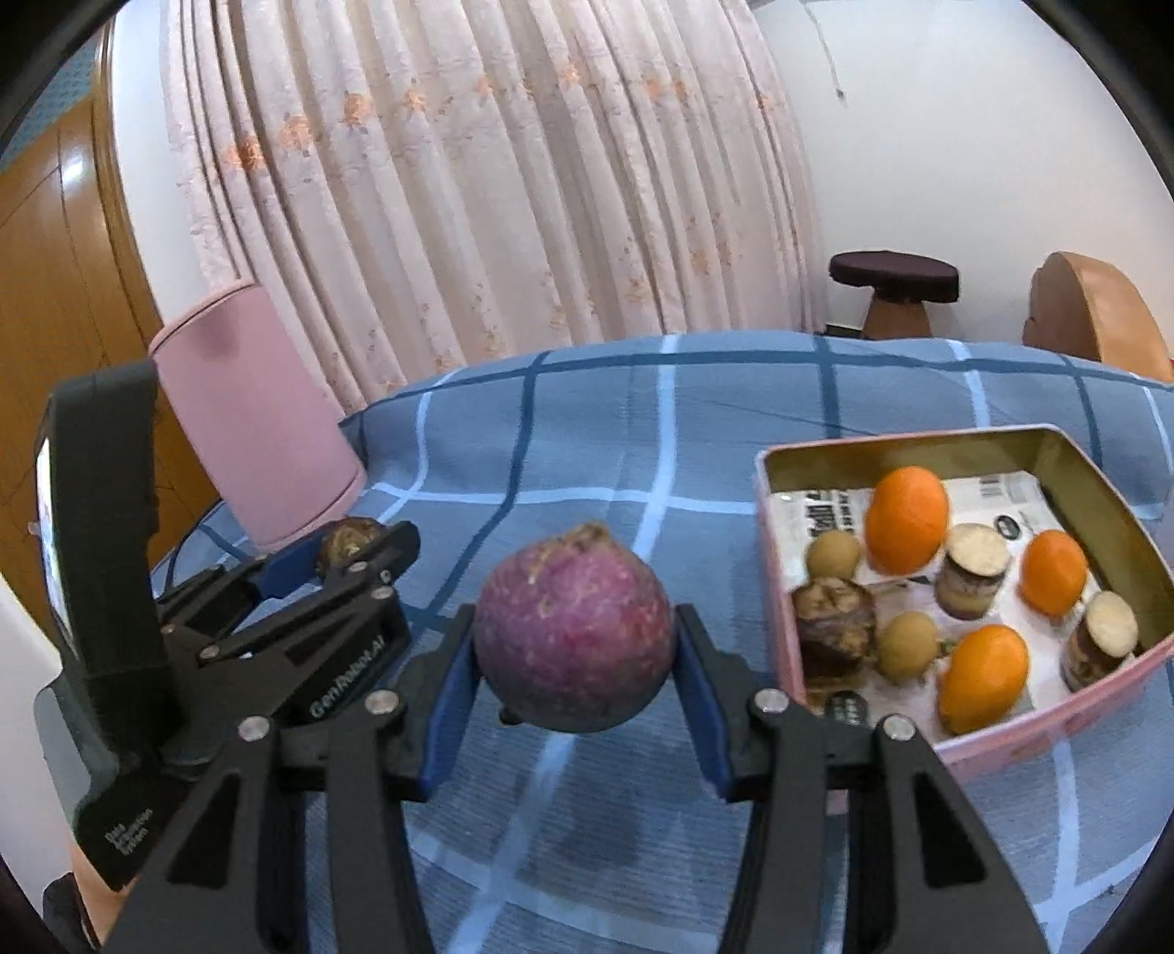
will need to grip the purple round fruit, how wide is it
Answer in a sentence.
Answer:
The width of the purple round fruit is 45 millimeters.
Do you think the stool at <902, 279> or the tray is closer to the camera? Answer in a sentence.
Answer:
Of the stool at <902, 279> and the tray, the one in front from the camera's view is the tray.
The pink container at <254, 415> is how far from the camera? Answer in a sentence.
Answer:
The z-distance from the camera to the pink container at <254, 415> is 290 millimeters.
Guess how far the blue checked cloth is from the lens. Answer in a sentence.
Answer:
The camera is separated from the blue checked cloth by 123 millimeters.
